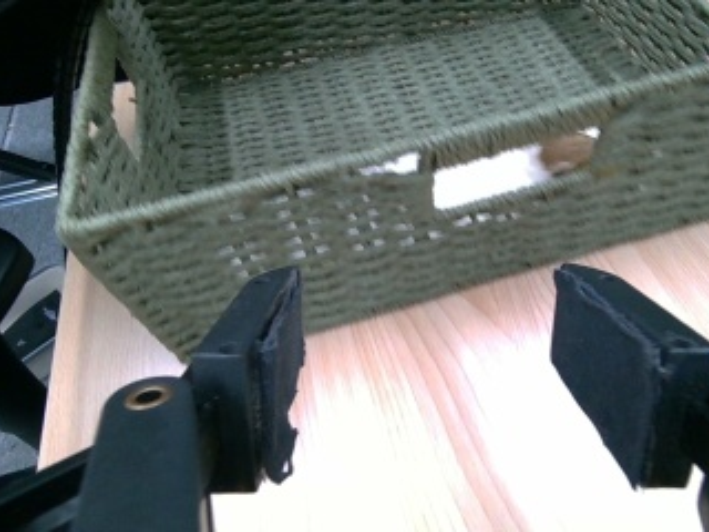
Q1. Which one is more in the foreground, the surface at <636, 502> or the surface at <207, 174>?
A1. the surface at <636, 502>

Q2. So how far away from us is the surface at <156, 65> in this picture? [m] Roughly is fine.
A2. 0.37 metres

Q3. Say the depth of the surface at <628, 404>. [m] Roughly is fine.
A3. 0.07 metres

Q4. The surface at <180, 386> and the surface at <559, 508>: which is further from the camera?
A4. the surface at <559, 508>

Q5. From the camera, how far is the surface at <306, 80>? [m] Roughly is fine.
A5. 0.41 metres

